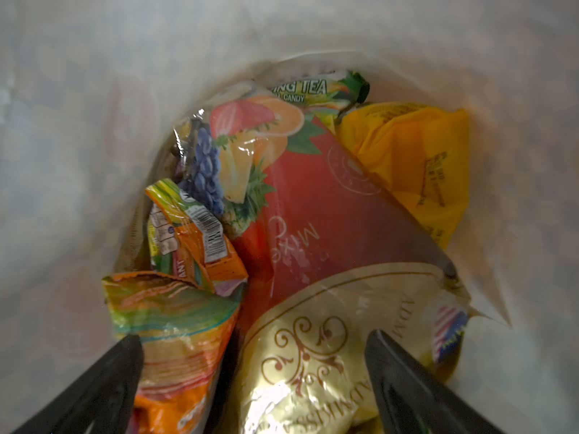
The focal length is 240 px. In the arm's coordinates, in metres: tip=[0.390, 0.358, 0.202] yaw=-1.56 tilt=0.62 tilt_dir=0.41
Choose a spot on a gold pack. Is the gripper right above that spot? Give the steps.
Gold pack: pixel (310, 357)
Spot straight below the gripper: (265, 332)
Offset right in the picture: about 0.020 m
Offset up in the picture: about -0.008 m
Picture right, in the arm's axes = (cos(yaw), sin(yaw)) = (cos(-1.56), sin(-1.56)) = (0.011, -1.000)
Picture up, in the arm's axes = (-sin(yaw), cos(yaw)) = (1.000, 0.011)
Move = offset right * picture right + offset up * picture up = 0.020 * (0.011, -1.000) + (-0.008) * (1.000, 0.011) = (-0.008, -0.020) m
Goal = tip + move = (0.390, 0.358) + (-0.008, -0.020) = (0.382, 0.338) m
Distance to move = sqrt((-0.008)^2 + (-0.020)^2) = 0.022 m
Lined up (within 0.02 m)? 0.022 >= 0.02, so no
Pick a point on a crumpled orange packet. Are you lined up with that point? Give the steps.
Crumpled orange packet: pixel (170, 322)
Spot straight below the gripper: (265, 332)
Offset right in the picture: about -0.037 m
Offset up in the picture: about 0.005 m
Picture right, in the arm's axes = (cos(yaw), sin(yaw)) = (cos(-1.56), sin(-1.56)) = (0.011, -1.000)
Picture up, in the arm's axes = (-sin(yaw), cos(yaw)) = (1.000, 0.011)
Move = offset right * picture right + offset up * picture up = -0.037 * (0.011, -1.000) + 0.005 * (1.000, 0.011) = (0.005, 0.037) m
Goal = tip + move = (0.390, 0.358) + (0.005, 0.037) = (0.395, 0.395) m
Distance to move = sqrt(0.005^2 + 0.037^2) = 0.037 m
Lined up (within 0.02 m)? 0.037 >= 0.02, so no
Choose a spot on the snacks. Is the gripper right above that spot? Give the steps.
Snacks: pixel (291, 244)
Spot straight below the gripper: (265, 332)
Offset right in the picture: about 0.011 m
Offset up in the picture: about 0.037 m
Picture right, in the arm's axes = (cos(yaw), sin(yaw)) = (cos(-1.56), sin(-1.56)) = (0.011, -1.000)
Picture up, in the arm's axes = (-sin(yaw), cos(yaw)) = (1.000, 0.011)
Move = offset right * picture right + offset up * picture up = 0.011 * (0.011, -1.000) + 0.037 * (1.000, 0.011) = (0.037, -0.011) m
Goal = tip + move = (0.390, 0.358) + (0.037, -0.011) = (0.427, 0.347) m
Distance to move = sqrt(0.037^2 + (-0.011)^2) = 0.039 m
Lined up (within 0.02 m)? 0.039 >= 0.02, so no
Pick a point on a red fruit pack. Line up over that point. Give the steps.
Red fruit pack: pixel (321, 210)
Spot straight below the gripper: (265, 332)
Offset right in the picture: about 0.026 m
Offset up in the picture: about 0.052 m
Picture right, in the arm's axes = (cos(yaw), sin(yaw)) = (cos(-1.56), sin(-1.56)) = (0.011, -1.000)
Picture up, in the arm's axes = (-sin(yaw), cos(yaw)) = (1.000, 0.011)
Move = offset right * picture right + offset up * picture up = 0.026 * (0.011, -1.000) + 0.052 * (1.000, 0.011) = (0.052, -0.025) m
Goal = tip + move = (0.390, 0.358) + (0.052, -0.025) = (0.442, 0.333) m
Distance to move = sqrt(0.052^2 + (-0.025)^2) = 0.058 m
Lined up to begin with (within 0.02 m)? 0.058 >= 0.02, so no
